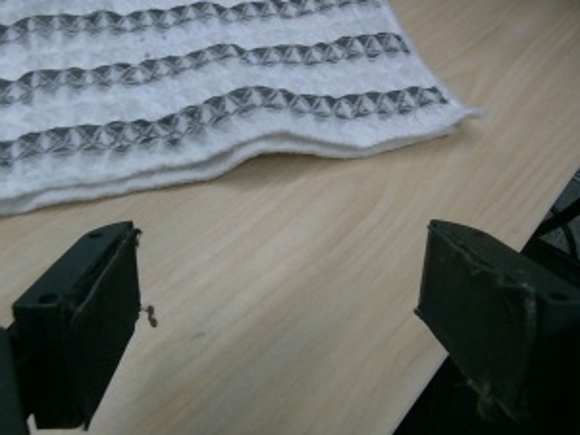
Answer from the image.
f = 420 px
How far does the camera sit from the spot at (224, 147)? Looks like 0.150m.
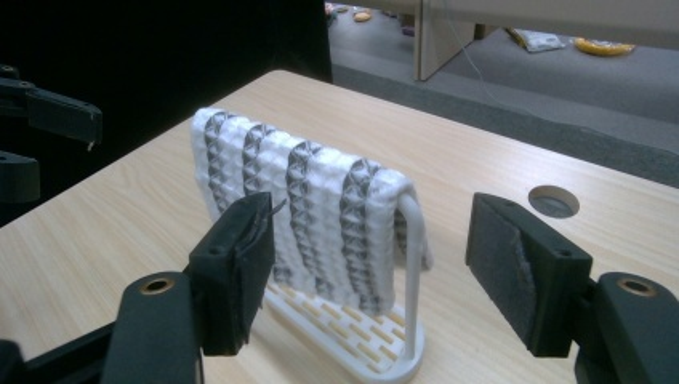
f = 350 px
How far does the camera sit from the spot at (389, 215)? Looks like 0.146m.
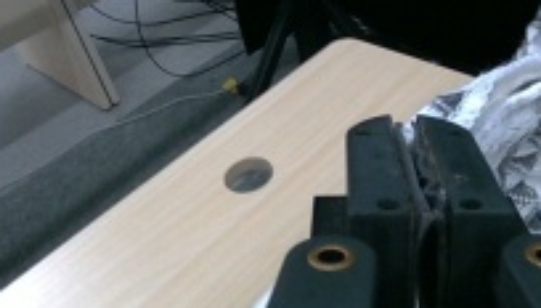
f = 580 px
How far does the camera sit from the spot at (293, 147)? Looks like 0.592m.
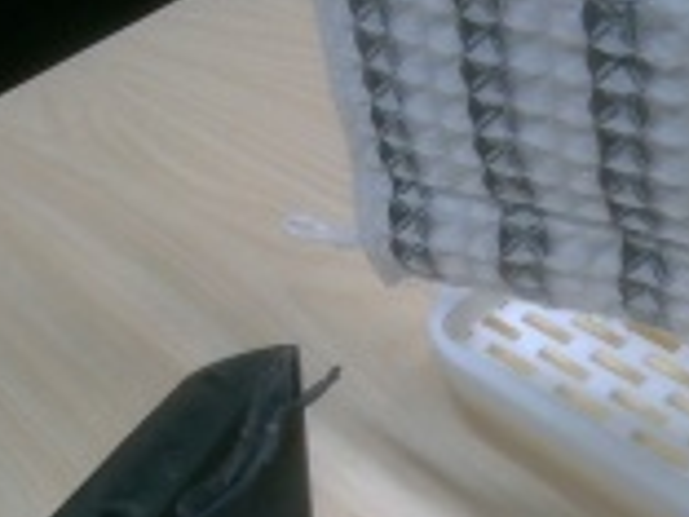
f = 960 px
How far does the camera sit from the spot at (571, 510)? Looks like 0.280m.
